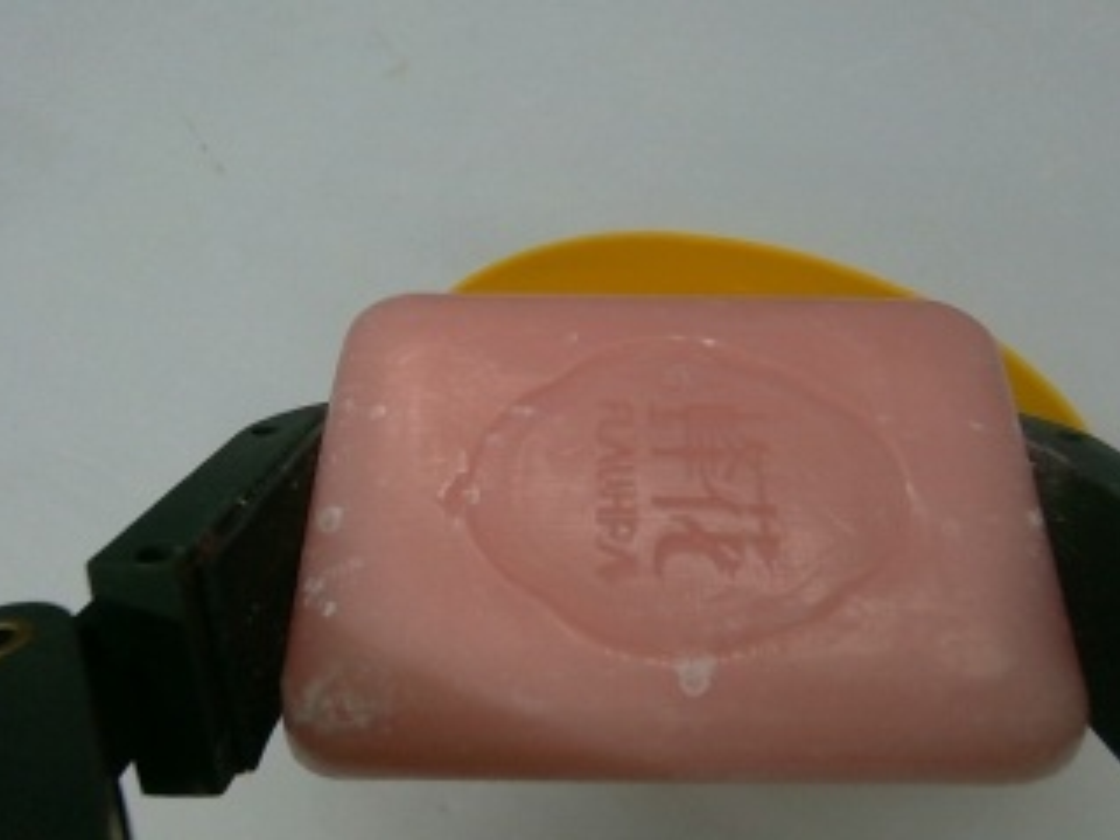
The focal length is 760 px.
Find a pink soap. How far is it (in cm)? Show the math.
Location: (673, 540)
Edge pixels: (311, 534), (1049, 542)
Size in the image = sqrt((1049 - 311)**2 + (542 - 534)**2) = 738 px
True size ~ 7.3 cm
Depth = focal length * true size / size in the image = 760 * 7.3 / 738 = 7.5 cm
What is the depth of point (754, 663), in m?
0.067
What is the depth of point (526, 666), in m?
0.067
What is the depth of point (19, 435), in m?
0.224
